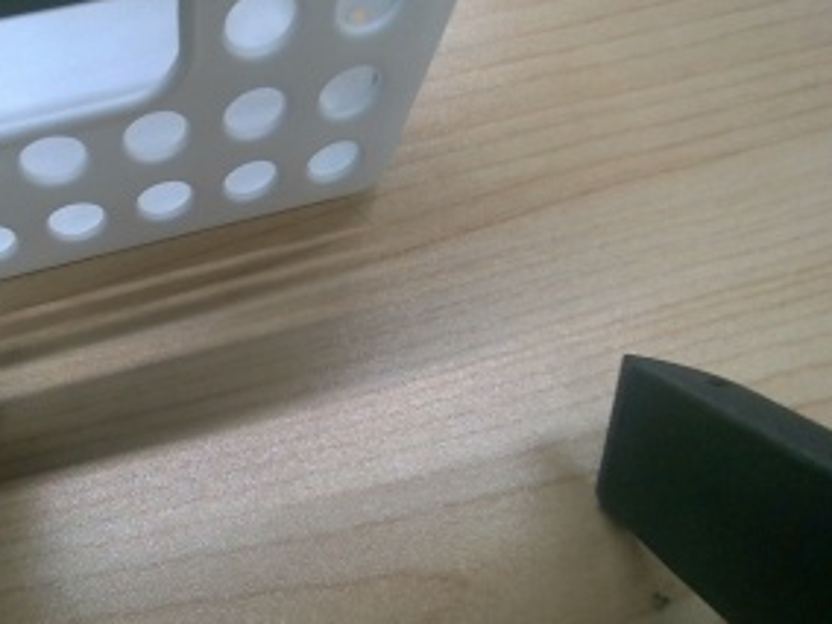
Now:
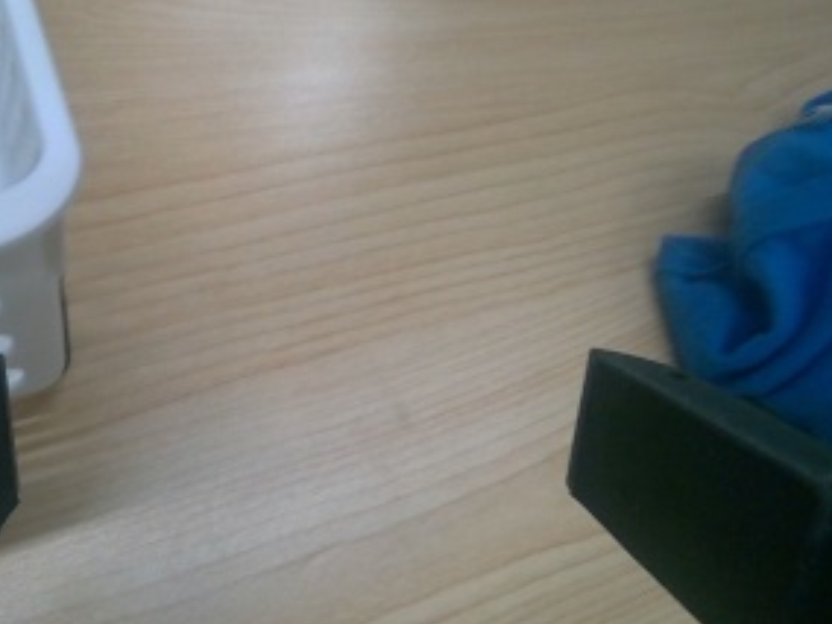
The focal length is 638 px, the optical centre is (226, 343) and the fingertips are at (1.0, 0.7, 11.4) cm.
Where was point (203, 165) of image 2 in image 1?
out of view
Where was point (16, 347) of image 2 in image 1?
[373, 97]
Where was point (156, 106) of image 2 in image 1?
out of view
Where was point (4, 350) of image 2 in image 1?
[355, 103]
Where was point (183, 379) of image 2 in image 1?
[534, 186]
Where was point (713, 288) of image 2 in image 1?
out of view
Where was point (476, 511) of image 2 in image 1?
out of view
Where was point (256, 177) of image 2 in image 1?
out of view
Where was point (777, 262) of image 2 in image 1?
out of view
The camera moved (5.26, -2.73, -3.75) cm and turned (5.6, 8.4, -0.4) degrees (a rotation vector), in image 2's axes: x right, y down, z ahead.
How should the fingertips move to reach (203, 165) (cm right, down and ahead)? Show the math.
Same point in image 1: out of view, so can't triangulate
Estimated depth ≈ 21.3 cm
Right of the camera = (x - centre x) × depth / focal length = (203 - 226) × 21.3 / 638 = -0.8 cm
Down from the camera = (y - centre y) × depth / focal length = (165 - 343) × 21.3 / 638 = -5.9 cm
Offset = (right, down, depth) - fingertips = (-0.8, -5.9, 21.3) - (1.0, 0.7, 11.4) = (-1.8, -6.6, 9.9) cm
Would the fingertips close on that exact spot? no
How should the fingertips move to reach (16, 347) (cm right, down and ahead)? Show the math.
Same point in image 1: (373, 97)
Lens distortion: small
Corrected for the turn = (373, 97) rotated by (-5.6, -8.4, 0.4) degrees = (275, 172)
Shift in x = 275 - 16 = 259 px
Pixels from centre = 275 - 226 = 49 px
Depth = (focal length × move right - pixels from centre × move ahead) / shift = (638 × 5.26 - 49 × (-3.75)) / 259 = (3355.88 - (-183.75)) / 259 = 3539.63 / 259 = 13.7 cm
Right of the camera = (x - centre x) × depth / focal length = (16 - 226) × 13.7 / 638 = -4.5 cm
Down from the camera = (y - centre y) × depth / focal length = (347 - 343) × 13.7 / 638 = 0.1 cm
Offset = (right, down, depth) - fingertips = (-4.5, 0.1, 13.7) - (1.0, 0.7, 11.4) = (-5.5, -0.6, 2.3) cm
Would the fingertips close on that exact spot? no
